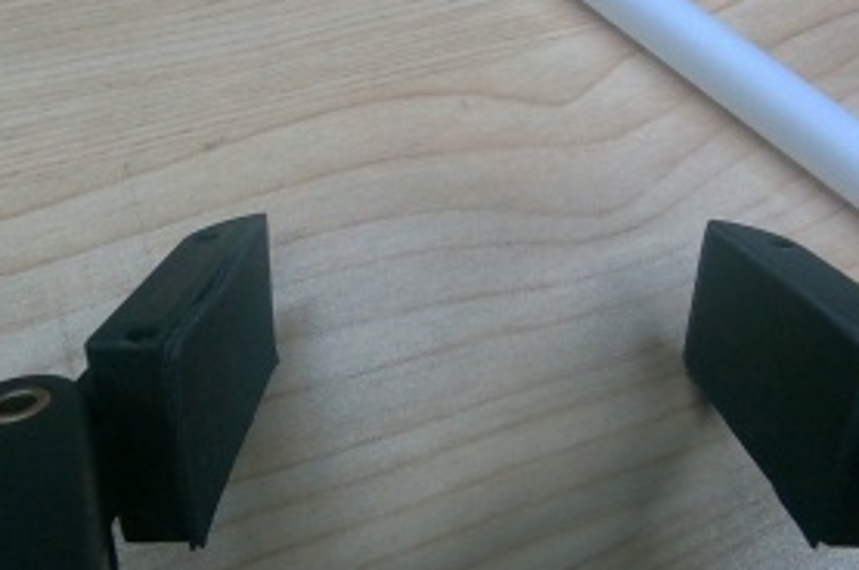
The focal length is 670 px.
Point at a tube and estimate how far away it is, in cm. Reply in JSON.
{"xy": [789, 113], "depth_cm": 11.9}
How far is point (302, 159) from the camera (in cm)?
12.1
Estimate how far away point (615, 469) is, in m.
0.096
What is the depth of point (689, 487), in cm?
9.5
